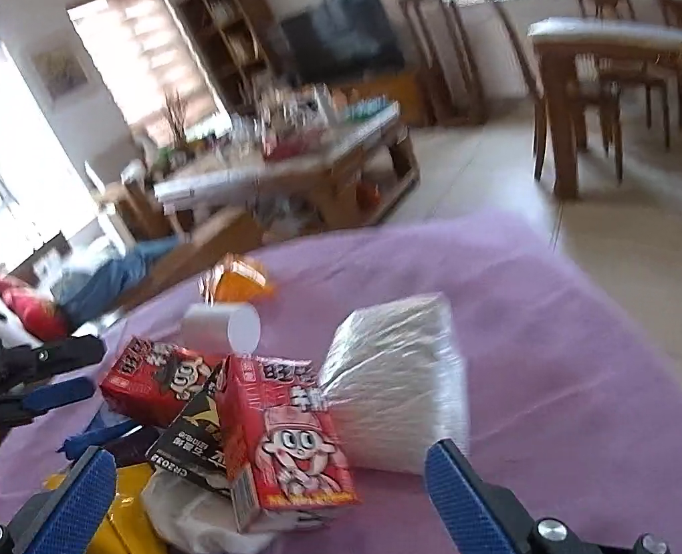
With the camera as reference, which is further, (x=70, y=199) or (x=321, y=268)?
(x=70, y=199)

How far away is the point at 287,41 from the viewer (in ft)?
11.252

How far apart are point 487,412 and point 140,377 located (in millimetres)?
203

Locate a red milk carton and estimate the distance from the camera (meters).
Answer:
(293, 446), 0.164 meters

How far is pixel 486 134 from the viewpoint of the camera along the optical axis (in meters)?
2.644

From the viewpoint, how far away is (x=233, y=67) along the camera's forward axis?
153.96 inches

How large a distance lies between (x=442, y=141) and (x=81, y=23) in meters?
3.395

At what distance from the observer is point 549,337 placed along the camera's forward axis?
0.746ft

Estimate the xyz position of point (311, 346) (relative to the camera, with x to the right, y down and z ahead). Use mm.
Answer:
(-21, 50, 296)

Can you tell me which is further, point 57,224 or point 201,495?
point 57,224

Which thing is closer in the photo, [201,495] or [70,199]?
[201,495]

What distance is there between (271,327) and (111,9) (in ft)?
14.455

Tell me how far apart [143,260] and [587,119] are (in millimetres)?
2798

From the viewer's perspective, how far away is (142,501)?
16.6 centimetres

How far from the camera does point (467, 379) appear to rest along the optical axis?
0.740 ft

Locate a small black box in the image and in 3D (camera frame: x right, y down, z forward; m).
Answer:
(193, 446), at (-0.071, 0.082, 0.180)

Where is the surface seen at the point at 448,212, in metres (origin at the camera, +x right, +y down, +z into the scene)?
(0.513, -0.312, 1.906)

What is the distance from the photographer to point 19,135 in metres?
2.579

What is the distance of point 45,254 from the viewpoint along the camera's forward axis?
8.244 ft
